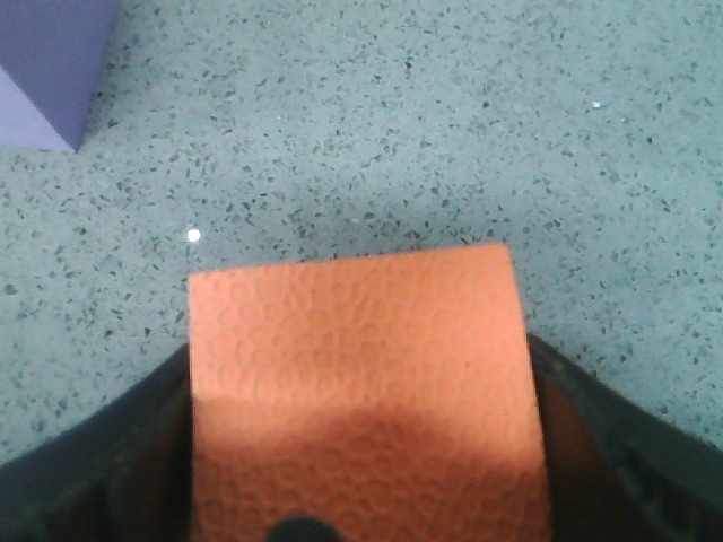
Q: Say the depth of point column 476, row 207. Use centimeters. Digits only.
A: 17.3
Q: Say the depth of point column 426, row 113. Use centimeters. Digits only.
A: 18.2
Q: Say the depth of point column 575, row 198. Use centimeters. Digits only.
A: 17.5
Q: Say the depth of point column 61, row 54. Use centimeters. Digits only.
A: 15.6
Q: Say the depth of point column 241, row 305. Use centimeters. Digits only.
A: 9.5
